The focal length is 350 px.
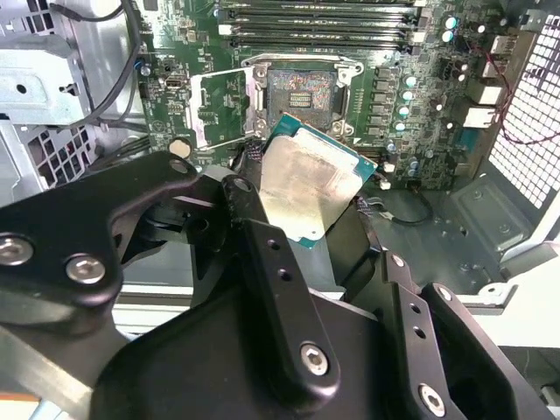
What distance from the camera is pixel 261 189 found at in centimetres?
14.6

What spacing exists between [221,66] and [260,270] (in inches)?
10.19

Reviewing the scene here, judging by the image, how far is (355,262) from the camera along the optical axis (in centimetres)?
12.8

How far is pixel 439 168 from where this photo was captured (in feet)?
1.13

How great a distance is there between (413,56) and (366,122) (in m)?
0.07

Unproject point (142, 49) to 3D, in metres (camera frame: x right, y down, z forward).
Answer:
(-0.113, -0.132, 0.287)

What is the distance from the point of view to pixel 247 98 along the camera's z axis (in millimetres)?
309

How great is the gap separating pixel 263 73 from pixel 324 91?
5.4 centimetres

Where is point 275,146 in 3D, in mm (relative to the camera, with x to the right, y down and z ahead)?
(-1, -24, 135)

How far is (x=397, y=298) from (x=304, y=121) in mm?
246

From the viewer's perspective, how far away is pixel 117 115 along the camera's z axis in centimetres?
33.5

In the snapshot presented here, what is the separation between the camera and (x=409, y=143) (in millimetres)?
330

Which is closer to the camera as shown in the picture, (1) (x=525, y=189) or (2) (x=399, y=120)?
(1) (x=525, y=189)

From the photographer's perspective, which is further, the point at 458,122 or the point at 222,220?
the point at 458,122

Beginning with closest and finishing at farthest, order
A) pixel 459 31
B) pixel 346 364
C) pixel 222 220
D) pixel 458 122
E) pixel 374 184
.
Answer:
pixel 346 364 → pixel 222 220 → pixel 459 31 → pixel 458 122 → pixel 374 184

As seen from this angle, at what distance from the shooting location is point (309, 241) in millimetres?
161

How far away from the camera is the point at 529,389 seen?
8.4 cm

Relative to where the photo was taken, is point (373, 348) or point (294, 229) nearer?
point (373, 348)

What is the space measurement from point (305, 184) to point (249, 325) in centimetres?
8.2

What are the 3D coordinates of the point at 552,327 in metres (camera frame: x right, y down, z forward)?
(0.205, 0.089, 0.256)

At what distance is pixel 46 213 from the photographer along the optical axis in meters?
0.07

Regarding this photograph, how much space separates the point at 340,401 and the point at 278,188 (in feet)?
0.31

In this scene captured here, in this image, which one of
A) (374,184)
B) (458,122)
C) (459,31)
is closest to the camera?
(459,31)
